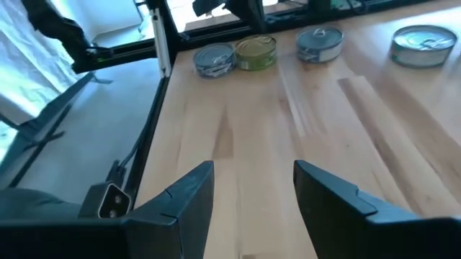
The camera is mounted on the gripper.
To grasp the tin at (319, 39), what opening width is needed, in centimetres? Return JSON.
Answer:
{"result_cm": 8.0}
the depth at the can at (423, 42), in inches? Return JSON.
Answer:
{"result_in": 14.7}
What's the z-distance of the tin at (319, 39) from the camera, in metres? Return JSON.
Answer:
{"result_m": 0.438}
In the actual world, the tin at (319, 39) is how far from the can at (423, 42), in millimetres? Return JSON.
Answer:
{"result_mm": 160}
